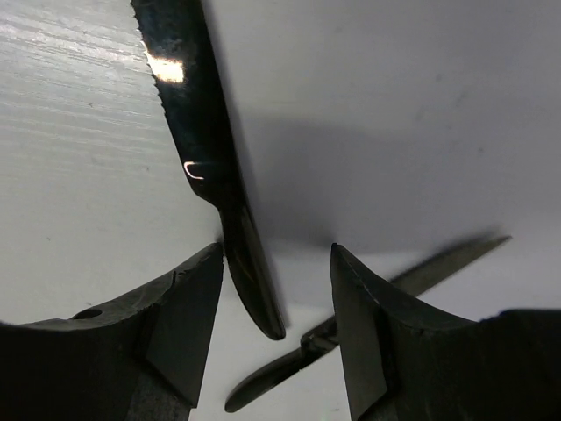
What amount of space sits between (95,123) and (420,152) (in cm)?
11.1

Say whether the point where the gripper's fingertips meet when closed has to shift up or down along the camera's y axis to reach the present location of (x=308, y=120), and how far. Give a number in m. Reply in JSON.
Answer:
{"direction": "up", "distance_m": 0.047}

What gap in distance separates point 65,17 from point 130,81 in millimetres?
22

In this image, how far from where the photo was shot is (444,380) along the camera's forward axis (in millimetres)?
47

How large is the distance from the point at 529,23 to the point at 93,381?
0.441ft

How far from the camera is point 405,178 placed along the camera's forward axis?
0.13 m

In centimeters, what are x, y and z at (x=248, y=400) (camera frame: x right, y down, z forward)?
(-2.7, 13.2, 23.6)

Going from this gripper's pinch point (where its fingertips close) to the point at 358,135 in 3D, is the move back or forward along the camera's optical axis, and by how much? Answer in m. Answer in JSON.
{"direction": "back", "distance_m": 0.032}

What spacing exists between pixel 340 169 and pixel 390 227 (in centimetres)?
3.8

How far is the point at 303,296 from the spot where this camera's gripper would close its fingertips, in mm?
38

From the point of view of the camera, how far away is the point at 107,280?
163 millimetres

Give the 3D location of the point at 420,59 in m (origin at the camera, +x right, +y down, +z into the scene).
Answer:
(0.039, -0.044, 0.101)

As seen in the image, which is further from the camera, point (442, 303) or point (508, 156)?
point (442, 303)

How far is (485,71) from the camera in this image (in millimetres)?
104

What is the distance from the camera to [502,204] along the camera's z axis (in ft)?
0.45

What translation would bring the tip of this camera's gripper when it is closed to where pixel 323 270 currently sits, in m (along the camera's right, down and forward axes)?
(0.022, 0.010, 0.012)

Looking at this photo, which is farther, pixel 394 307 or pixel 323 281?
pixel 323 281

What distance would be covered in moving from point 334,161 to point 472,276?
99 millimetres

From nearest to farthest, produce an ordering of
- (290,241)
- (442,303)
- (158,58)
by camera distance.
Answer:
(158,58) → (290,241) → (442,303)

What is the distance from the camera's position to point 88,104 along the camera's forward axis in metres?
0.11

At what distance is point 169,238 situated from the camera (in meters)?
0.15

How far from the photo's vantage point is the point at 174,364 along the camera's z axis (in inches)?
3.46

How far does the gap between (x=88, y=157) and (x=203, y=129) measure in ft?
0.14

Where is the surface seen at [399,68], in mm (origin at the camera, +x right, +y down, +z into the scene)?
(34, -42, 103)

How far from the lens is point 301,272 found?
0.531ft

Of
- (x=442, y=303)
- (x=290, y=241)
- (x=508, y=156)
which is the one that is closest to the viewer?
(x=508, y=156)

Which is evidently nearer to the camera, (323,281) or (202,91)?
(202,91)
